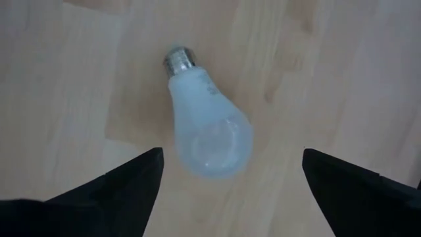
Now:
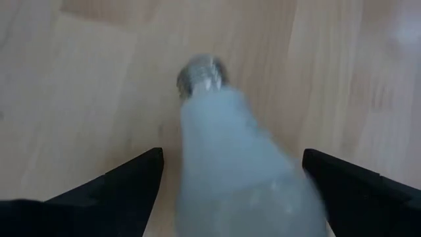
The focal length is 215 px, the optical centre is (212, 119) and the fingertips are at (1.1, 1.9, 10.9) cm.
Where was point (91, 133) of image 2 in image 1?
[102, 94]
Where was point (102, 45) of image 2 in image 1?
[98, 29]
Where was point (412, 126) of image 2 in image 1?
[314, 83]
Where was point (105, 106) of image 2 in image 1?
[108, 75]
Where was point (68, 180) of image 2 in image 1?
[93, 130]
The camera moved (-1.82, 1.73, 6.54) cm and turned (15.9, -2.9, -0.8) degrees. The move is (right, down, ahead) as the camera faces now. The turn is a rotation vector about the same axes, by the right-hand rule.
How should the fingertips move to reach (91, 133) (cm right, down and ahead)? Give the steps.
Match in image 1: (102, 94)
Lens distortion: small
Without the rotation = (102, 94) rotated by (-15.9, 2.9, 0.8) degrees = (115, 153)
Shift in x = 115 - 91 = 24 px
Pixels from centre = 115 - 212 = -97 px
Depth = (focal length * move right - pixels from centre * move ahead) / shift = (215 * (-1.82) - (-97) * 6.54) / 24 = (-391.3 - (-634.38)) / 24 = 243.08 / 24 = 10.1 cm
Right of the camera = (x - centre x) * depth / focal length = (91 - 212) * 10.1 / 215 = -5.7 cm
Down from the camera = (y - centre y) * depth / focal length = (133 - 119) * 10.1 / 215 = 0.7 cm
From the fingertips = (right, down, depth) - fingertips = (-5.7, 0.7, 10.1) - (1.1, 1.9, 10.9) = (-6.8, -1.2, -0.8) cm
Would closing now pinch that exact spot? no
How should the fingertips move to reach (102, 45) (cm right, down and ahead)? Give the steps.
Match in image 1: (98, 29)
Lens distortion: small
Without the rotation = (98, 29) rotated by (-15.9, 2.9, 0.8) degrees = (120, 93)
Shift in y = 93 - 45 = 48 px
Pixels from centre = 93 - 119 = -26 px
Depth = (focal length * move down - pixels from centre * move ahead) / shift = (215 * 1.73 - (-26) * 6.54) / 48 = (371.95 - (-170.04)) / 48 = 541.99 / 48 = 11.3 cm
Right of the camera ~ -5.9 cm
Down from the camera ~ -4.0 cm
From the fingertips = (right, down, depth) - fingertips = (-5.9, -4.0, 11.3) - (1.1, 1.9, 10.9) = (-7.0, -5.9, 0.4) cm
Would closing now pinch that exact spot? no
